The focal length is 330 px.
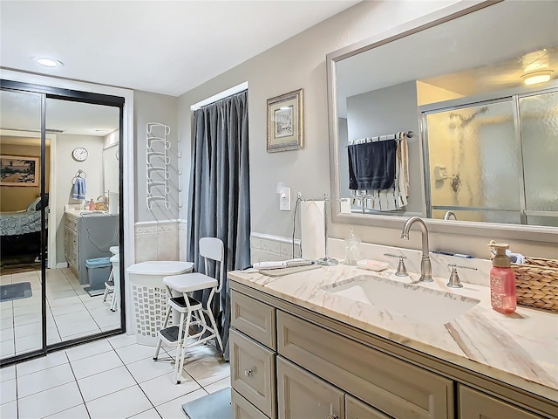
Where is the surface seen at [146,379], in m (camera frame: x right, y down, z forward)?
(-0.91, 1.17, 2.30)

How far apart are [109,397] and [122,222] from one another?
1.51m

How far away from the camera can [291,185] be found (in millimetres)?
2057

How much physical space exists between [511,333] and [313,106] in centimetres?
143

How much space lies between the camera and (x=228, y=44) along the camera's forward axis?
6.97 feet

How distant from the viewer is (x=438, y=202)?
1.40 metres

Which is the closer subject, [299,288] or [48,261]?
[299,288]

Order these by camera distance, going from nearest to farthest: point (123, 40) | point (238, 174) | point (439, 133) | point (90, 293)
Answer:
point (439, 133) → point (123, 40) → point (238, 174) → point (90, 293)

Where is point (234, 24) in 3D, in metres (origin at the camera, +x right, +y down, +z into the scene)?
(-0.25, -1.04, 1.88)

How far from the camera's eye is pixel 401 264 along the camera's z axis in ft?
4.66

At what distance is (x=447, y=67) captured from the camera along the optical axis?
1358mm

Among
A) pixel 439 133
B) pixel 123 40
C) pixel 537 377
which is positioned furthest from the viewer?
pixel 123 40

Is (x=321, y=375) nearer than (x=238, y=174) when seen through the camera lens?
Yes

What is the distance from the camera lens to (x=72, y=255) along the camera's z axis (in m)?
2.93

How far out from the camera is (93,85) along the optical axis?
2848mm

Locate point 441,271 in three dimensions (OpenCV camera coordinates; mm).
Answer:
(659, 249, 1350)

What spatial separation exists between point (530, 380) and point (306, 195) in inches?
55.4

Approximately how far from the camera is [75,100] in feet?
9.35

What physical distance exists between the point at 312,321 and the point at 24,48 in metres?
2.46

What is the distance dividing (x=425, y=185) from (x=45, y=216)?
113 inches

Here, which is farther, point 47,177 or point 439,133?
point 47,177

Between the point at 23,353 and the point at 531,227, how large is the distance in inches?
134

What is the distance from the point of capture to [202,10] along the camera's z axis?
171 cm
